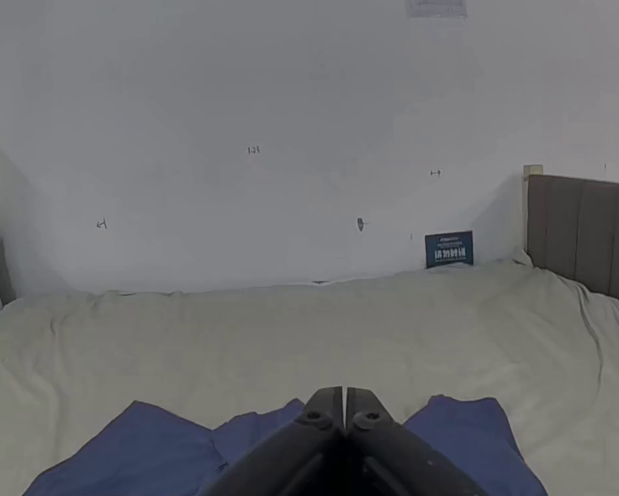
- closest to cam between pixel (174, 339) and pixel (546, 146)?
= pixel (174, 339)
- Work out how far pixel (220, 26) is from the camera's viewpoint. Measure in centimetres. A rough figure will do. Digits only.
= 114
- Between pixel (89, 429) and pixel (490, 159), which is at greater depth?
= pixel (490, 159)
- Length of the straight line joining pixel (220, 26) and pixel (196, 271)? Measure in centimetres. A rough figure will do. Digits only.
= 87
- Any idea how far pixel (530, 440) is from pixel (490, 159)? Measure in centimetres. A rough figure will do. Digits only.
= 102
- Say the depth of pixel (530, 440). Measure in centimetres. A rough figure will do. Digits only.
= 41
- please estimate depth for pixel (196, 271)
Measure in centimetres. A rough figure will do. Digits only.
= 132
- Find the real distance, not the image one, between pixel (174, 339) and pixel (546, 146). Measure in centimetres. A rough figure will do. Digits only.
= 136
